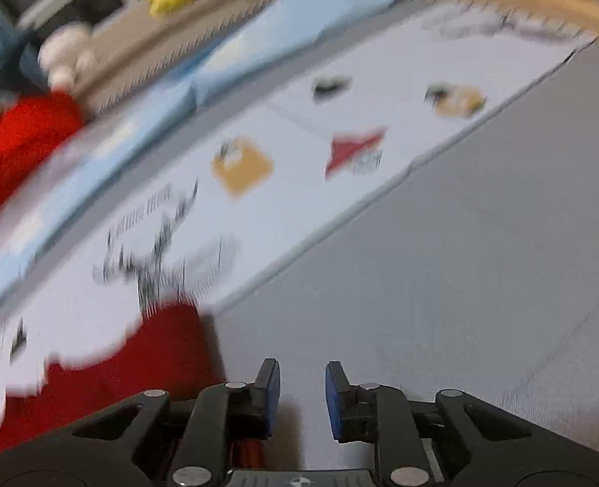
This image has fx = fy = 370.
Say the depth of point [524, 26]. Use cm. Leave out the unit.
44.0
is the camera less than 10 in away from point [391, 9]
No
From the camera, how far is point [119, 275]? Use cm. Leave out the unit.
44.0
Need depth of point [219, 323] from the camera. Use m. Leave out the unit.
0.318
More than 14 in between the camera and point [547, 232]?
No
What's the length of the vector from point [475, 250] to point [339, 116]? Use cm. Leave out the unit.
26.3
